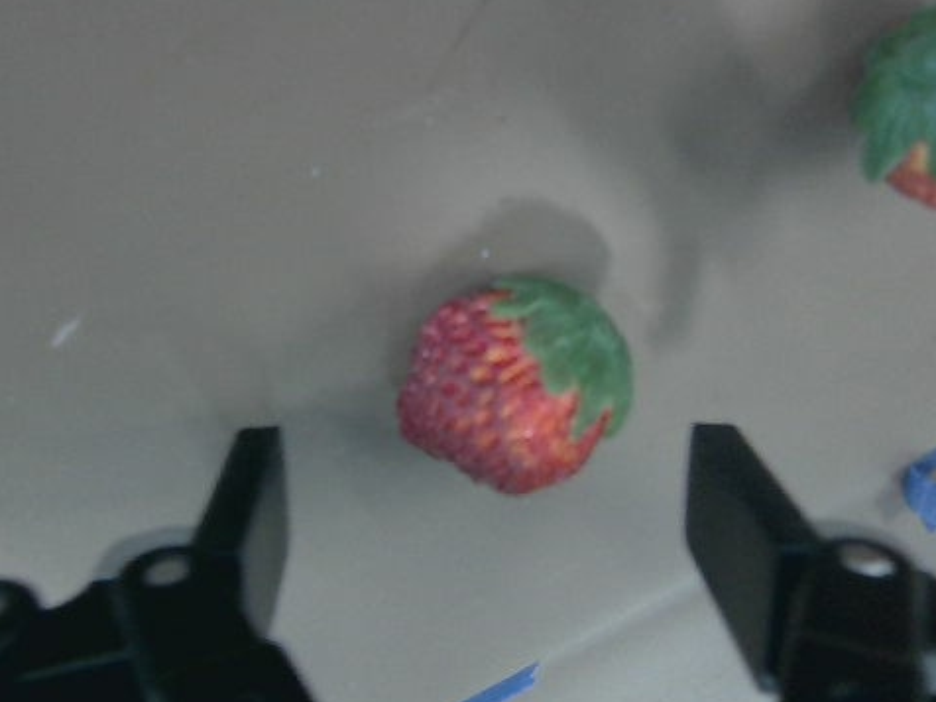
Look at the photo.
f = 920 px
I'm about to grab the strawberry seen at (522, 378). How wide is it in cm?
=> 3.2 cm
